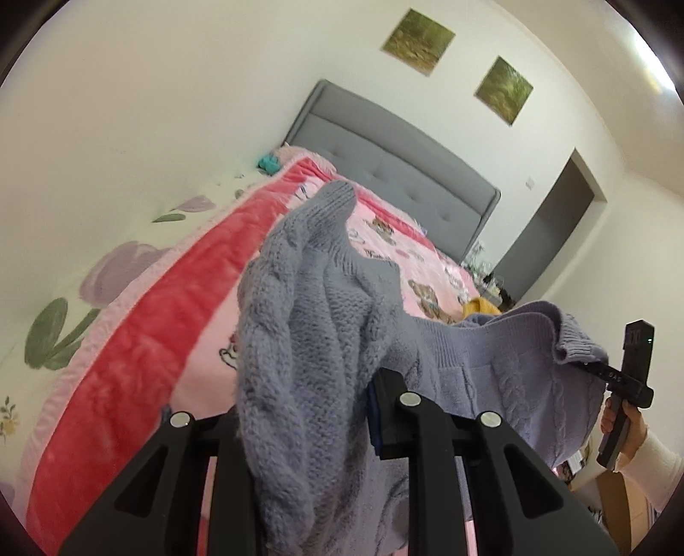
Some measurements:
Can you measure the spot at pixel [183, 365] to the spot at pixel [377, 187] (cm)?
159.4 cm
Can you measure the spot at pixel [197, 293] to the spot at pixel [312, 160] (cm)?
113.6 cm
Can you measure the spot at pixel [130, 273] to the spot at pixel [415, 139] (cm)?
177.9 cm
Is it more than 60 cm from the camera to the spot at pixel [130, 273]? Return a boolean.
false
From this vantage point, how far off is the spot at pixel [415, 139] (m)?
1.543 m
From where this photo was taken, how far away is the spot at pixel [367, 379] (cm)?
9.5 cm
